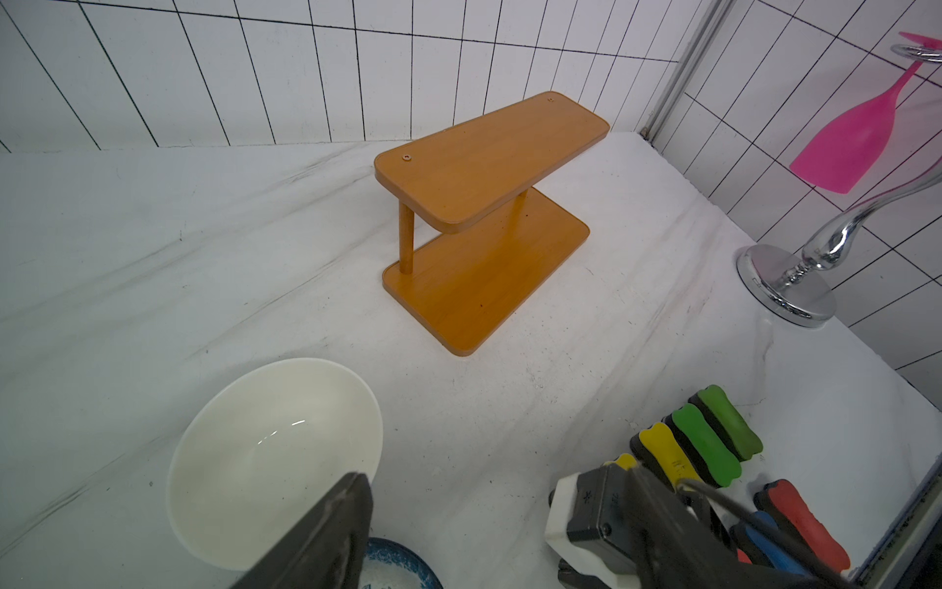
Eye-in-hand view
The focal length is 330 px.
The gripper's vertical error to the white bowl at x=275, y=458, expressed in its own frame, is 0.133 meters down.
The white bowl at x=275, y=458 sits 0.240 meters from the gripper's fingertips.
